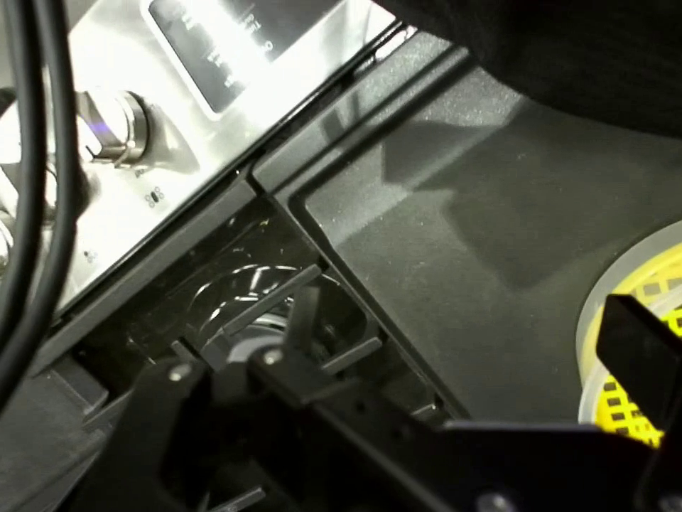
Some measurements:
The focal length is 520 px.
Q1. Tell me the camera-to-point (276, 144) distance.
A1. Around 0.32 m

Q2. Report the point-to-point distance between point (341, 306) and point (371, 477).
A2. Around 0.26 m

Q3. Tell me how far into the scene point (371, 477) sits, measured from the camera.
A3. Around 0.08 m

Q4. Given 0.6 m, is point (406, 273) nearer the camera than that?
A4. Yes

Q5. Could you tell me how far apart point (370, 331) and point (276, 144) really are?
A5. Around 0.13 m

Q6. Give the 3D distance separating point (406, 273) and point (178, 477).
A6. Around 0.23 m

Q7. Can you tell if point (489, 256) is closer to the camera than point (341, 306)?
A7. Yes

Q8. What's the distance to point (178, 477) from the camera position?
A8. Around 0.09 m

